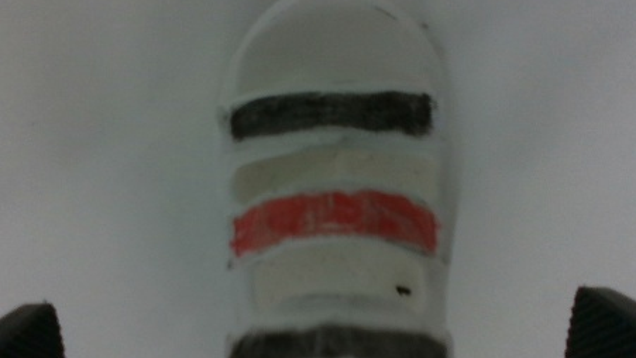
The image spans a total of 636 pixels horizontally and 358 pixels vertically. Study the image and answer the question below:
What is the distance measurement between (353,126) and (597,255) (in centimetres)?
7.8

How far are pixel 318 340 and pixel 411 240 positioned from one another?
27mm

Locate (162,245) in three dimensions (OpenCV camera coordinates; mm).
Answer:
(-42, 18, 171)

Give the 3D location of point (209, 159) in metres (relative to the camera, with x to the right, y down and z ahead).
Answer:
(-0.029, -0.005, 0.168)

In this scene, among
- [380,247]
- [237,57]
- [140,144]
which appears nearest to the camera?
[380,247]

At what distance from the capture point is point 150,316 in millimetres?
173

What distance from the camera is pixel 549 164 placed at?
6.33 inches

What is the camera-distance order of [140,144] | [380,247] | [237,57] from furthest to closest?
1. [140,144]
2. [237,57]
3. [380,247]

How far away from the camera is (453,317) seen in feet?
0.543

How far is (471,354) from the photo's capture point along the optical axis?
166 mm

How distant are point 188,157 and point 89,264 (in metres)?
0.041

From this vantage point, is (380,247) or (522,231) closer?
(380,247)

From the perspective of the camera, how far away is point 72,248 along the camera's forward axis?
0.173m

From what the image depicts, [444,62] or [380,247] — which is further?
[444,62]

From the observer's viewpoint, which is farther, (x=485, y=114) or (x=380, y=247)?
(x=485, y=114)

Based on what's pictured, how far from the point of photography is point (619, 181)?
0.160 m

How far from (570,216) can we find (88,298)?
0.129 meters

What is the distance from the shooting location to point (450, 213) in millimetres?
162

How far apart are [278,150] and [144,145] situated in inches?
2.28

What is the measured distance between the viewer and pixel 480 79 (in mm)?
160

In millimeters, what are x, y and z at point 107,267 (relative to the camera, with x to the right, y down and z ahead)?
(-58, 24, 173)

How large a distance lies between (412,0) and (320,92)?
47 millimetres

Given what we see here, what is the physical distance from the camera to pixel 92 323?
17.4 centimetres
